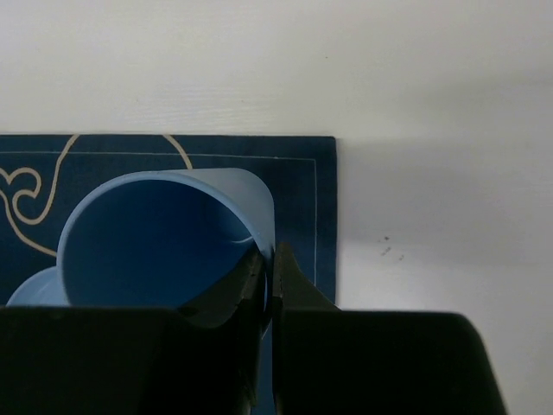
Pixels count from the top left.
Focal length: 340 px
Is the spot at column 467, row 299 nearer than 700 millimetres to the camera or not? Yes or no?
yes
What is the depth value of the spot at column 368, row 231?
304 millimetres
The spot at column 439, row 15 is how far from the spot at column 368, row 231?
189 millimetres
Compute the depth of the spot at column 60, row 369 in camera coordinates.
30 millimetres
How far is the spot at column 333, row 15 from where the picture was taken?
286 millimetres
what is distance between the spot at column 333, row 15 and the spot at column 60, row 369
317 millimetres
